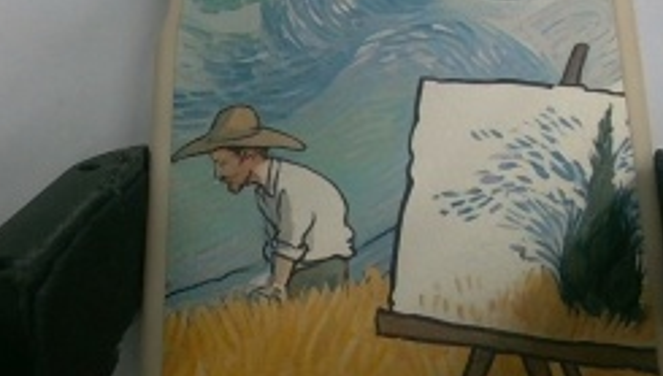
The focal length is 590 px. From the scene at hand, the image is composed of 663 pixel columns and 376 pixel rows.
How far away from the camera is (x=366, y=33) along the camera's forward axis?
0.086 meters

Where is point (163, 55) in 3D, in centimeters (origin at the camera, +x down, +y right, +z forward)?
(-2.0, -2.5, 8.7)

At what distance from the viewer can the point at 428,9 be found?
0.285 feet

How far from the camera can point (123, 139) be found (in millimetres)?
107

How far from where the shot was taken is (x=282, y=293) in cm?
8.1

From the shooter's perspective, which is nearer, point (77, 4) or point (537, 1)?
point (537, 1)

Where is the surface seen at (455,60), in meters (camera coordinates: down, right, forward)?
(-0.019, 0.018, 0.085)

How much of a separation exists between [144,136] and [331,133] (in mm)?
41

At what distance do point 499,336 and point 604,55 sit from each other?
0.044 meters

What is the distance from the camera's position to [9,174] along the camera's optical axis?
107mm

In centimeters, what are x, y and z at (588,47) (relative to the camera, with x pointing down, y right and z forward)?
(-2.1, 3.9, 8.6)

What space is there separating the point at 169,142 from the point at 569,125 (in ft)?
0.188

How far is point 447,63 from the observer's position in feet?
0.279

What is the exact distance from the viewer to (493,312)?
3.13 inches

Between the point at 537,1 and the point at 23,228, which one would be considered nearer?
the point at 23,228

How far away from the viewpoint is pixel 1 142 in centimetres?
10.7

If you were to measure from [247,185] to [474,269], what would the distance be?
33 mm

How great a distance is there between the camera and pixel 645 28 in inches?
4.39

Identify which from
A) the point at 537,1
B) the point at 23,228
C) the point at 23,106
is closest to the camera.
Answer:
the point at 23,228

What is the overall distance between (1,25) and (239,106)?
59 mm

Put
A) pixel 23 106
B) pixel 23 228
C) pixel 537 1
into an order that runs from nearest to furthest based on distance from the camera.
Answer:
pixel 23 228
pixel 537 1
pixel 23 106
